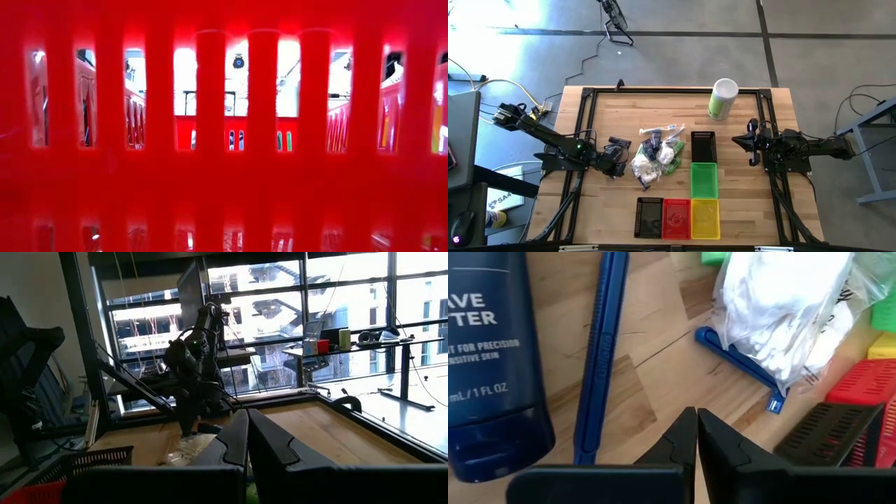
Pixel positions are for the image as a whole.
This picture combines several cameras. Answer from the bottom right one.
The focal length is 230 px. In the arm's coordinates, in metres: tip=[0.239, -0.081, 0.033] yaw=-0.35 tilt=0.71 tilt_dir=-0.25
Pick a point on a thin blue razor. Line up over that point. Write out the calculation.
Thin blue razor: at (598, 357)
Spot straight below the gripper: (651, 399)
Gap right in the picture ~ -0.034 m
Gap up in the picture ~ 0.031 m
Picture right, in the arm's axes = (cos(yaw), sin(yaw)) = (cos(-0.35), sin(-0.35)) = (0.939, -0.343)
Picture up, in the arm's axes = (-sin(yaw), cos(yaw)) = (0.343, 0.939)
Move = gap right * picture right + gap up * picture up = -0.034 * (0.939, -0.343) + 0.031 * (0.343, 0.939) = (-0.021, 0.041) m
New position = tip + move = (0.239, -0.081) + (-0.021, 0.041) = (0.218, -0.040) m
Length of the move = sqrt((-0.021)**2 + 0.041**2) = 0.046 m
Lined up before moving (within 0.02 m)? 0.046 >= 0.02, so no
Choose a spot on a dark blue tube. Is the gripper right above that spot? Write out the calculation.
Dark blue tube: at (490, 357)
Spot straight below the gripper: (651, 399)
Gap right in the picture ~ -0.071 m
Gap up in the picture ~ 0.037 m
Picture right, in the arm's axes = (cos(yaw), sin(yaw)) = (cos(-0.35), sin(-0.35)) = (0.939, -0.343)
Picture up, in the arm's axes = (-sin(yaw), cos(yaw)) = (0.343, 0.939)
Move = gap right * picture right + gap up * picture up = -0.071 * (0.939, -0.343) + 0.037 * (0.343, 0.939) = (-0.054, 0.059) m
New position = tip + move = (0.239, -0.081) + (-0.054, 0.059) = (0.185, -0.022) m
Length of the move = sqrt((-0.054)**2 + 0.059**2) = 0.080 m
Lined up (within 0.02 m)? 0.080 >= 0.02, so no
